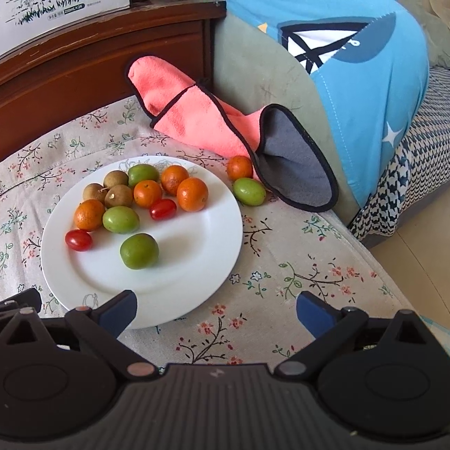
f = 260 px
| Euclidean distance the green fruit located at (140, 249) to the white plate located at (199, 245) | 0.058 m |
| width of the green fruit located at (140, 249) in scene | 0.033 m |
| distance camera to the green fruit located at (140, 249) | 0.204 m |
